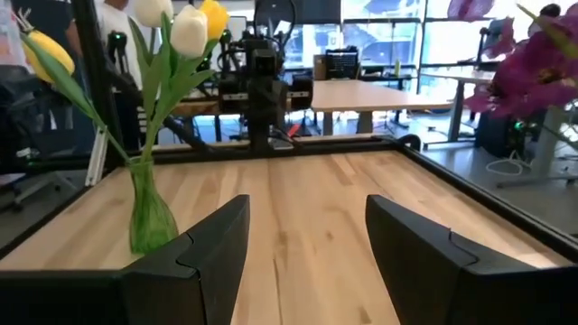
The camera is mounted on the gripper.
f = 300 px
the green vase lateral position vs fingertips:
188 millimetres to the left.
TCP to the green vase along tool axis:
236 millimetres.
wrist-cam vertical offset from the gripper axis to the green vase:
162 millimetres down.
